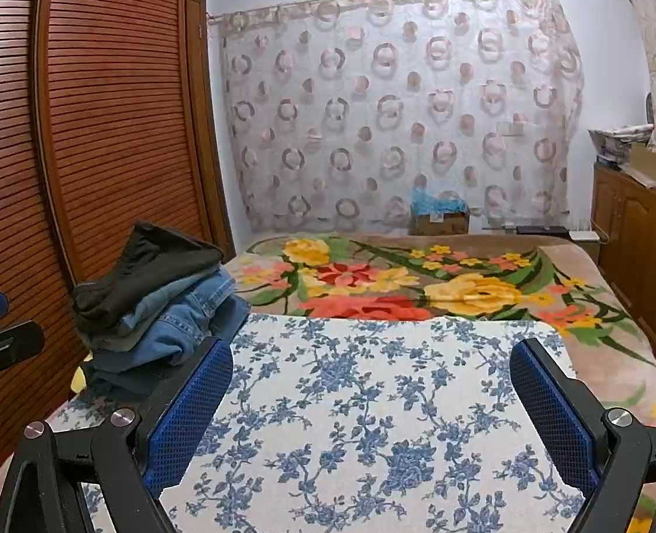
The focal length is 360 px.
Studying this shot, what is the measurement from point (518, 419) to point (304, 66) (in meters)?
2.167

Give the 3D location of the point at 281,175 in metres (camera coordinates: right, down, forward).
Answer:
(-0.307, -0.587, 2.306)

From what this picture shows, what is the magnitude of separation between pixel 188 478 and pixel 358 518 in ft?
0.588

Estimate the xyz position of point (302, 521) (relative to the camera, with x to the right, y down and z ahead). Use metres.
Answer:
(-0.030, 0.230, 0.270)

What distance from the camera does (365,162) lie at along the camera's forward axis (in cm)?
212.4

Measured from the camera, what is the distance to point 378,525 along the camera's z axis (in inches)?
10.13

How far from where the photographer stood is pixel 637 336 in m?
0.714

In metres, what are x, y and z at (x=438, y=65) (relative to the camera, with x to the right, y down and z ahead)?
(0.600, -1.135, 1.766)

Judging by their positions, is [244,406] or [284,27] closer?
[244,406]

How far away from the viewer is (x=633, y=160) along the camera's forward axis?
1.302 metres

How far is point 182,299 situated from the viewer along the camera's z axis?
43.7 centimetres

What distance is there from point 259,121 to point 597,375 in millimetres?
2226

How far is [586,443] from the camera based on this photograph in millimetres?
63

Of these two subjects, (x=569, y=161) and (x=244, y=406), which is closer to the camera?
(x=244, y=406)

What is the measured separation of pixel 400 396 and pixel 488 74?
196.4 cm

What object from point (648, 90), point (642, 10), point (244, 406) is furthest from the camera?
point (648, 90)

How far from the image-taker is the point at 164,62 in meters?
1.106

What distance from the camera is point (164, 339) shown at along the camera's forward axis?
392mm

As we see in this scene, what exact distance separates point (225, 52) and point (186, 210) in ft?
4.535

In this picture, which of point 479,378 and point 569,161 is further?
point 569,161

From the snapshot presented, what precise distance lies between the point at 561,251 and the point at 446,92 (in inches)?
44.34

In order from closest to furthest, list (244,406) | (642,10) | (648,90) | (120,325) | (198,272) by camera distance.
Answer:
(120,325)
(244,406)
(198,272)
(642,10)
(648,90)

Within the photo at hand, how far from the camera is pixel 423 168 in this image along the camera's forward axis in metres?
2.042
